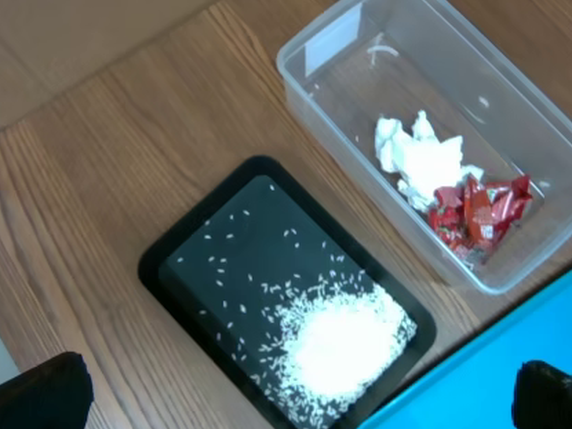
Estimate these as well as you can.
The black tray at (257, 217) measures 19.7 centimetres across.
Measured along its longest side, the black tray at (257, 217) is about 28.8 centimetres.
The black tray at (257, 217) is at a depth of 50.4 centimetres.
